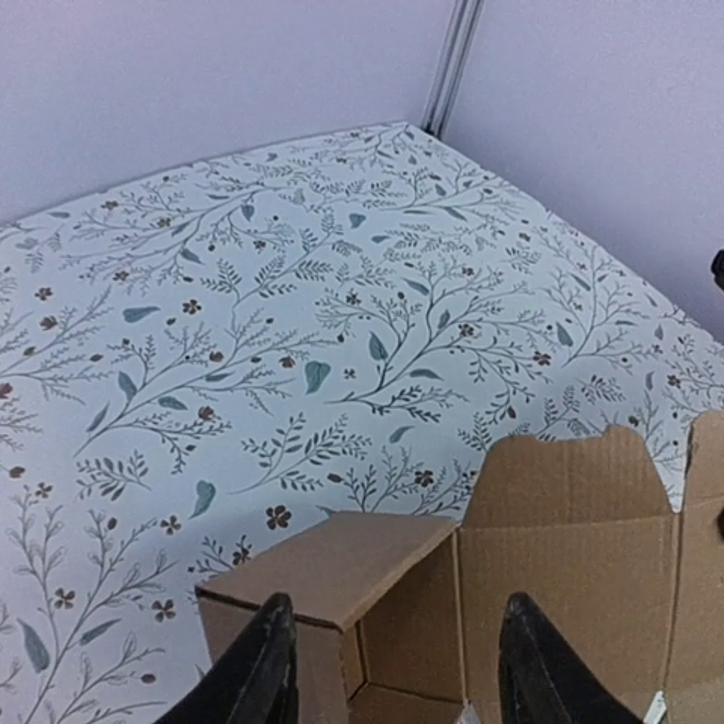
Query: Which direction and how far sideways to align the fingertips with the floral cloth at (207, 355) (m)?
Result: Left by 0.150 meters
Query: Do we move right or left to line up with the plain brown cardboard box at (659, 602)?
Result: Right
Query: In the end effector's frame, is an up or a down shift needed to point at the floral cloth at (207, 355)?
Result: Down
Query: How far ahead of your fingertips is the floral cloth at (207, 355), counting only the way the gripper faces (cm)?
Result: 28.3 centimeters
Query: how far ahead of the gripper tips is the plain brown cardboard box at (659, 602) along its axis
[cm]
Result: 6.6 centimeters
